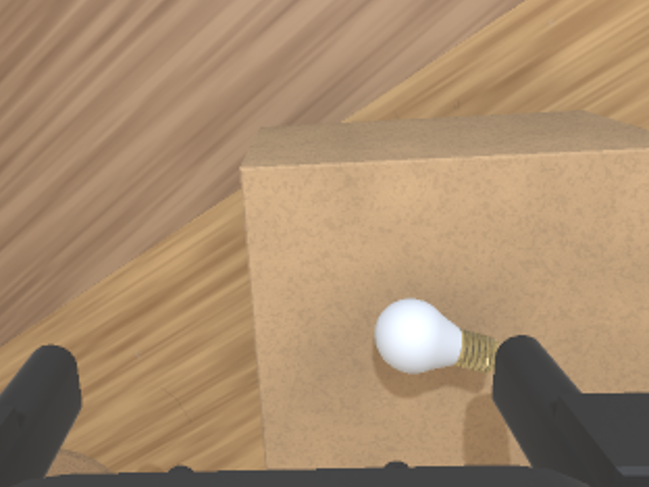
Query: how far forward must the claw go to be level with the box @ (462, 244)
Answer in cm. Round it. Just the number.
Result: 4
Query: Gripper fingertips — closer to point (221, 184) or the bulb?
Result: bulb
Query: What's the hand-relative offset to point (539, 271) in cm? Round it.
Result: right: 8, up: 1 and forward: 4
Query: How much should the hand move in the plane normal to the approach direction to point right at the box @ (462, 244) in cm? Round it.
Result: right: 6 and up: 2
